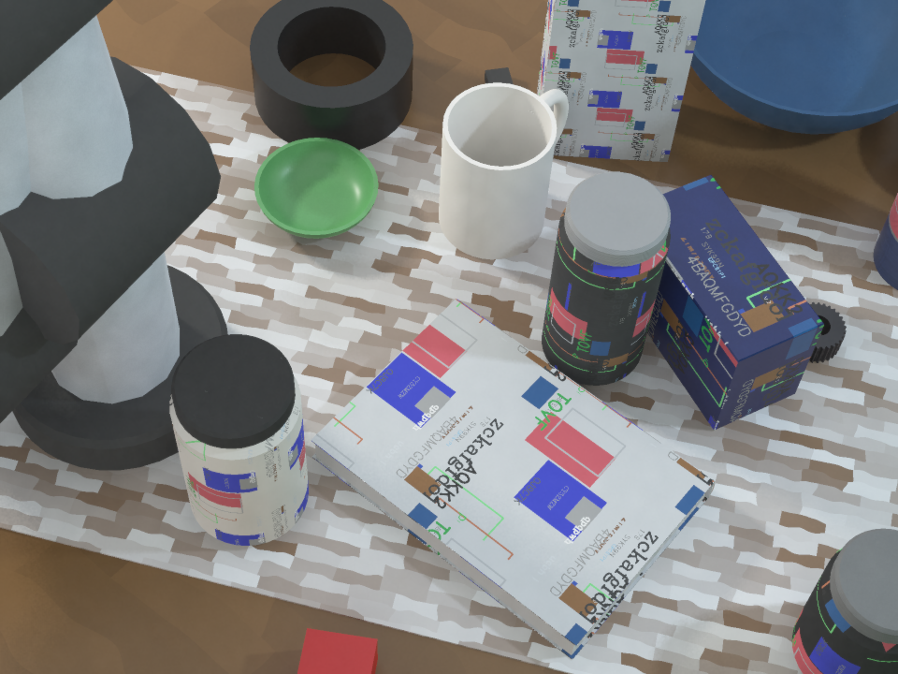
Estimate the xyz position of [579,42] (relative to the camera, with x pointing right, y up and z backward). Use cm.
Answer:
(8.5, 19.1, -103.1)

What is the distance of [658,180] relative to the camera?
1120 millimetres

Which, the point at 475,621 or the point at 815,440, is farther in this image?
the point at 815,440

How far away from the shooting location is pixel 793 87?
1.17m

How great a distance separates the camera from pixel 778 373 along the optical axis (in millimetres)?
984

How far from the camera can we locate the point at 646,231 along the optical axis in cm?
90.9

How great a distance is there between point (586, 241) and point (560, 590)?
0.663 ft

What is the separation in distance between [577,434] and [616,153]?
242 millimetres

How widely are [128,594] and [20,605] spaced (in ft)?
0.21

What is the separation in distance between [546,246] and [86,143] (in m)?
0.39

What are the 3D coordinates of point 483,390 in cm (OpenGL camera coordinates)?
(2.1, -3.4, -99.2)

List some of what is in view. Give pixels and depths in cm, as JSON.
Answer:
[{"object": "bowl", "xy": [316, 187], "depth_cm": 109.8}, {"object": "jar", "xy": [240, 438], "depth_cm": 84.5}]

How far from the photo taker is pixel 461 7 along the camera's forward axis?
1205mm

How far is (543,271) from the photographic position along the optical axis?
3.515ft

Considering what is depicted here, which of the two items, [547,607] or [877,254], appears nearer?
[547,607]

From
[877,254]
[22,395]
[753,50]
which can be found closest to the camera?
[22,395]

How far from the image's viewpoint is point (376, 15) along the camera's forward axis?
1.13 metres

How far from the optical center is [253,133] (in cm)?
112.8
